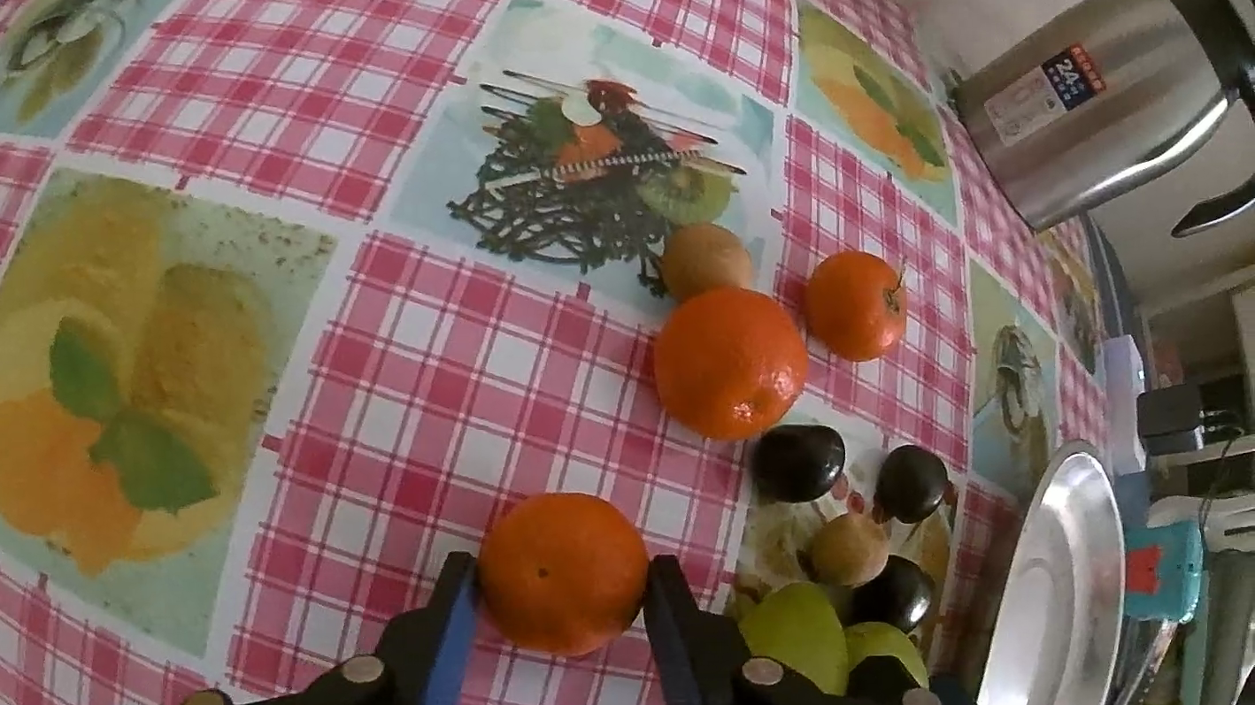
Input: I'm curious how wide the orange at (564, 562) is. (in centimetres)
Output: 3.5 cm
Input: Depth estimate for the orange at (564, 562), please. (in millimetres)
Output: 105 mm
